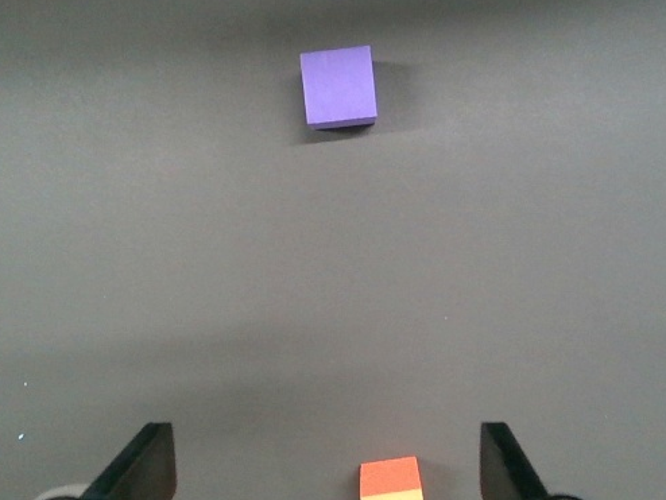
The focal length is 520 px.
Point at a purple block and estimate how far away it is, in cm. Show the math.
Pixel: (337, 76)
Edges: (335, 50), (342, 125)
Span in the image = √((342 - 335)² + (125 - 50)²) = 75 px
Physical span ≈ 6.4 cm
Distance = focal length · physical span / span in the image = 520 · 6.4 / 75 = 44.4 cm
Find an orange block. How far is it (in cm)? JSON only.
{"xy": [391, 489], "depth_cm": 52.1}
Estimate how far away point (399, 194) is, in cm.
52.0
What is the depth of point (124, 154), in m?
0.521
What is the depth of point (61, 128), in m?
0.519
